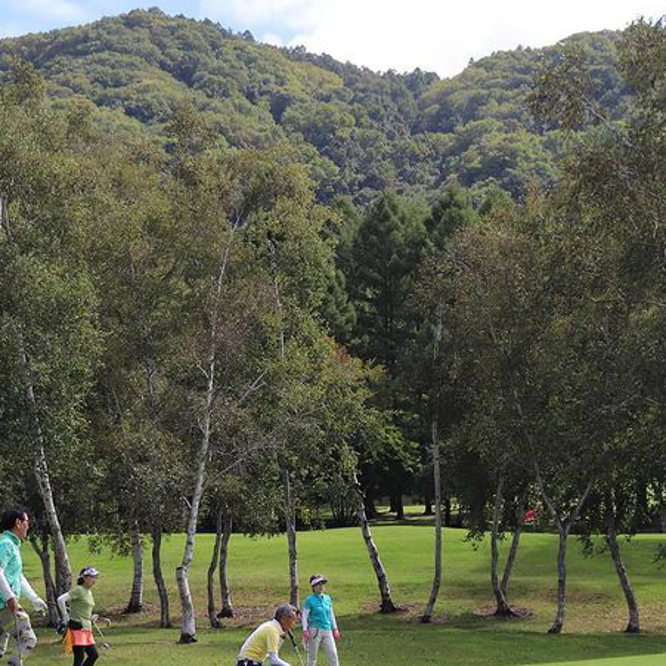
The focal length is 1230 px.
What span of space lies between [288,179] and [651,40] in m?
13.4

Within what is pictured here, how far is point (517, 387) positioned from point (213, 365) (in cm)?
1105

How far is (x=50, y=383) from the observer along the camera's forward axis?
134ft

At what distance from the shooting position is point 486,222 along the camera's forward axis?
5069cm

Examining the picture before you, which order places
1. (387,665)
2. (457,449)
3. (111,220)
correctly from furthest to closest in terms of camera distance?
1. (457,449)
2. (111,220)
3. (387,665)

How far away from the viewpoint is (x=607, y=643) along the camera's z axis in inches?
1624

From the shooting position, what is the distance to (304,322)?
46.6 metres

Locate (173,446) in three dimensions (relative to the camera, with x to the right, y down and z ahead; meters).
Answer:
(-5.60, 4.00, 43.23)

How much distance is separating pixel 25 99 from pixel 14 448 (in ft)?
49.5

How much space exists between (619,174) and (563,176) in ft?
9.17

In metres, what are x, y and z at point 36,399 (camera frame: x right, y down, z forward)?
(-9.96, 2.23, 41.37)

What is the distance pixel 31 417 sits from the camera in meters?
41.2

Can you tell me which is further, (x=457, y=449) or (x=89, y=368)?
(x=457, y=449)

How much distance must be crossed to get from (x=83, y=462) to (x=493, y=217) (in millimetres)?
19804

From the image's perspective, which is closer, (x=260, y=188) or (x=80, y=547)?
(x=260, y=188)

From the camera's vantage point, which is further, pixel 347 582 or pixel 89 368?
pixel 347 582

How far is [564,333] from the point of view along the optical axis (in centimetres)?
4282

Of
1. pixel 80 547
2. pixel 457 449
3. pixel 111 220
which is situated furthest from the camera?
pixel 80 547

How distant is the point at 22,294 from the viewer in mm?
40451

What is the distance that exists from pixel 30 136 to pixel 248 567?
1059 inches

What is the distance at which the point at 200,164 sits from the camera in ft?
146

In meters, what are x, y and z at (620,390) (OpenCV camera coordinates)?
(8.89, 1.78, 37.71)

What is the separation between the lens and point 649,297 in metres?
38.9
